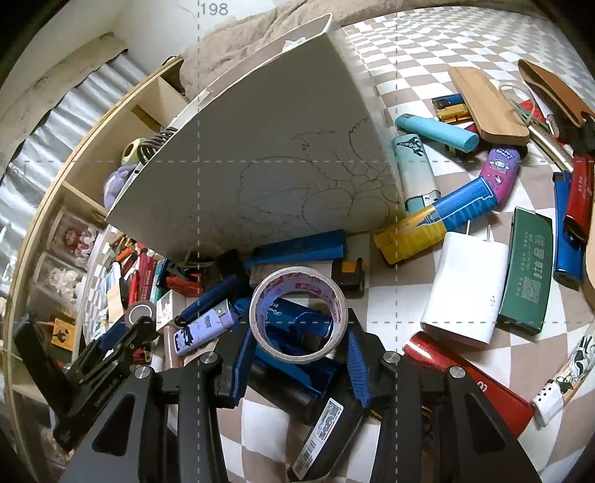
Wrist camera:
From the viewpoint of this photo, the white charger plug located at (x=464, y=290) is eight centimetres away.
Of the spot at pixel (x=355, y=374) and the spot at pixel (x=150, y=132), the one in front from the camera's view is the spot at pixel (x=355, y=374).
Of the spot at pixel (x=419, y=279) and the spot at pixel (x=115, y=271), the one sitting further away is the spot at pixel (x=115, y=271).
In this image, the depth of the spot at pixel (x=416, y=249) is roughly eleven centimetres.
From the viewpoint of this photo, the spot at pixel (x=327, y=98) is seven centimetres away.
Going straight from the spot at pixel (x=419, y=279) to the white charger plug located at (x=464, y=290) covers three centimetres.
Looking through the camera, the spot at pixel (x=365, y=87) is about nine centimetres away.
